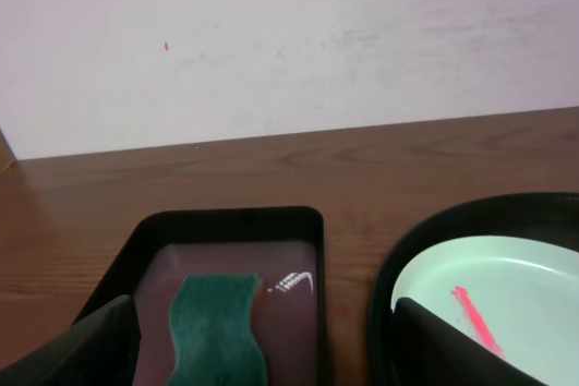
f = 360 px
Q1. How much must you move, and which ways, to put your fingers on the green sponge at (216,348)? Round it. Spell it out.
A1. three centimetres to the left, thirteen centimetres down and ten centimetres forward

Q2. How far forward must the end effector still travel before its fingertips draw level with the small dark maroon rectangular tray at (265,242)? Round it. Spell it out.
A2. twenty-four centimetres

